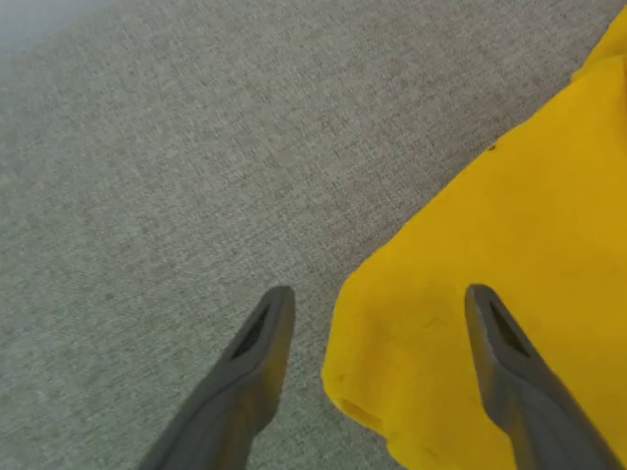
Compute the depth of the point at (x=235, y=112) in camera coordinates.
The depth is 15.4 cm.
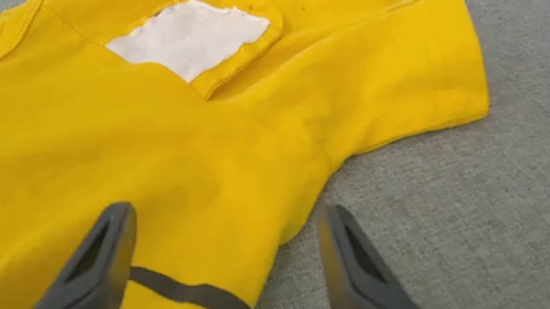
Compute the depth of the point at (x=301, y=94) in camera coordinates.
The depth is 18.3 cm.
